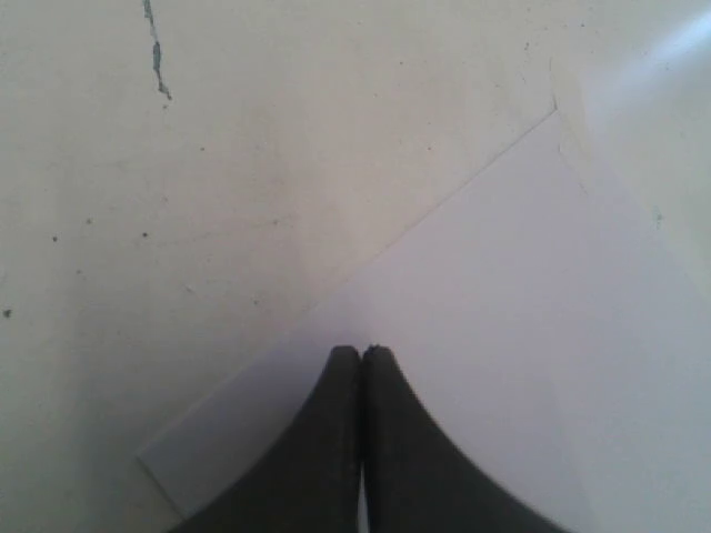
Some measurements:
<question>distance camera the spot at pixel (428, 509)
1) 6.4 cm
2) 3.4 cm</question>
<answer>1) 6.4 cm</answer>
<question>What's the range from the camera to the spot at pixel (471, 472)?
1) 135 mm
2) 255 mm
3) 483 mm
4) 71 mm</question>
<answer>4) 71 mm</answer>
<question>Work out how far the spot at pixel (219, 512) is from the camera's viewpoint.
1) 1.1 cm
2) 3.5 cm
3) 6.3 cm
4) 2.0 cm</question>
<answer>3) 6.3 cm</answer>
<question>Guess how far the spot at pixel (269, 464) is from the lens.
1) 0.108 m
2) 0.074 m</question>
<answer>2) 0.074 m</answer>
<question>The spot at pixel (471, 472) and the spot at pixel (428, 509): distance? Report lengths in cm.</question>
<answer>1.0 cm</answer>
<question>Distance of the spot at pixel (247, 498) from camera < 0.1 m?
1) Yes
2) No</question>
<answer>1) Yes</answer>
